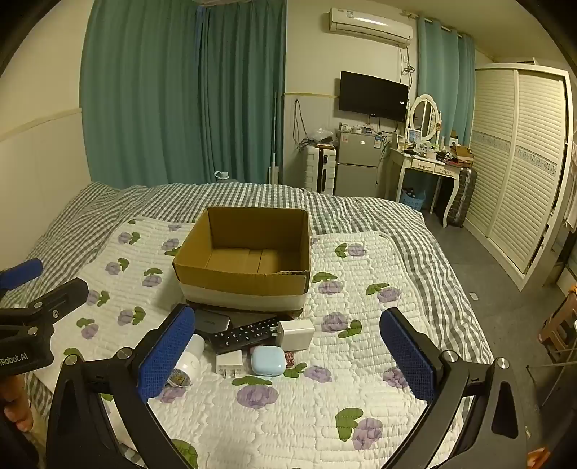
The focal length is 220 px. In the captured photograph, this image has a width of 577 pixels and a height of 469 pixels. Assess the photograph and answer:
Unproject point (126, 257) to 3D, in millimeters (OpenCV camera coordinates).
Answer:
(-411, 39, 455)

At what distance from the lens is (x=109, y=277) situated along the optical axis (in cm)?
39.5

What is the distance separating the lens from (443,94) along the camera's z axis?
5.143 feet

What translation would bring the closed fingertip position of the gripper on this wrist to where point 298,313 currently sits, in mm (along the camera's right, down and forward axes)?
(17, 88, 248)

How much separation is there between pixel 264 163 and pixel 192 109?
1.015 metres

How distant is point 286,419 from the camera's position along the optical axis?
0.186 meters

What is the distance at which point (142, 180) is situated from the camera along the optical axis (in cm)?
132.1

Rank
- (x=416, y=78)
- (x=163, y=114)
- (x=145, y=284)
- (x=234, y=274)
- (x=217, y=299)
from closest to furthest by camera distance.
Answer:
1. (x=234, y=274)
2. (x=217, y=299)
3. (x=145, y=284)
4. (x=163, y=114)
5. (x=416, y=78)

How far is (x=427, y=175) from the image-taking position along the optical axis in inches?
80.68

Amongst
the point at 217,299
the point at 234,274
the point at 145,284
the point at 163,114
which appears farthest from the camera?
the point at 163,114

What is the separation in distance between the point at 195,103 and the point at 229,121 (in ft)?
1.485

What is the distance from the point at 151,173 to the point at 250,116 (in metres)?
1.219

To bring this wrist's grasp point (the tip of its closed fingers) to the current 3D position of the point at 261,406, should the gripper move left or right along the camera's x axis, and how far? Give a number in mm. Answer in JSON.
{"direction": "left", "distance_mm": 32}

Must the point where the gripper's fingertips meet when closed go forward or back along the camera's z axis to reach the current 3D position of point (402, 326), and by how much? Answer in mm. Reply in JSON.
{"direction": "back", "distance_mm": 46}

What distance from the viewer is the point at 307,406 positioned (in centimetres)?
20.7

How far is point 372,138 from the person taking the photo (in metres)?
1.753

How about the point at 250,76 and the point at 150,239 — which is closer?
the point at 150,239

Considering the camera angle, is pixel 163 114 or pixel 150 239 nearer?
pixel 150 239

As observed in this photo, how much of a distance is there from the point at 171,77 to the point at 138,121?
58.6 centimetres

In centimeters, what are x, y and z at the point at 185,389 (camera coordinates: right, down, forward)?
(-13.3, 18.9, 21.7)

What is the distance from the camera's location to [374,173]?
194.6 centimetres

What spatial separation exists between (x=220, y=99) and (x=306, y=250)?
2345mm

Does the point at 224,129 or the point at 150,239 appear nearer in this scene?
the point at 150,239

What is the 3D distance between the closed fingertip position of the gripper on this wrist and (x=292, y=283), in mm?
196

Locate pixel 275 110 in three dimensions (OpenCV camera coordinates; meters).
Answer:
(-0.132, -1.378, 2.043)

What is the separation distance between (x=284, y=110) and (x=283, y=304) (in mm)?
2200

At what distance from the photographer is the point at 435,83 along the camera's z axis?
5.016 ft
